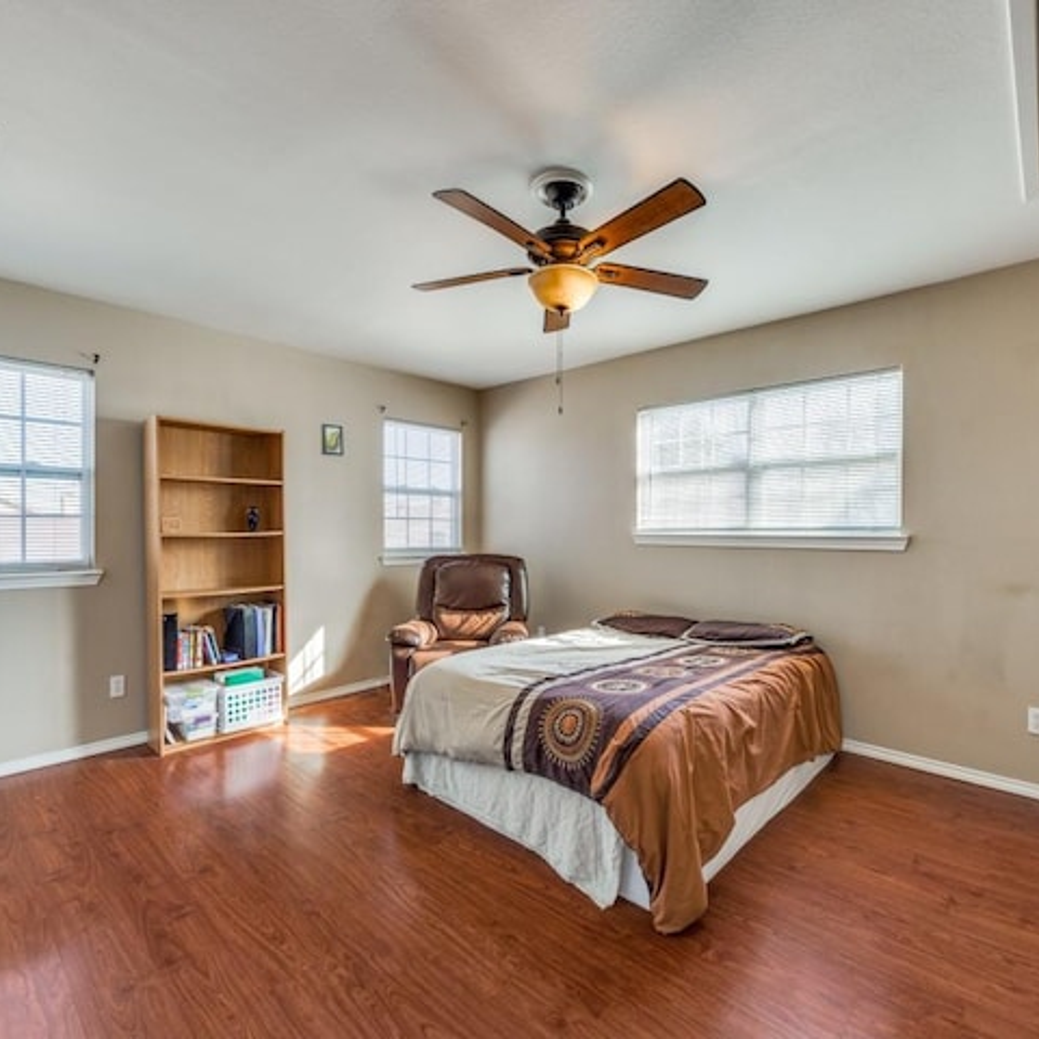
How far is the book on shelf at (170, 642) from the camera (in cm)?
351.2
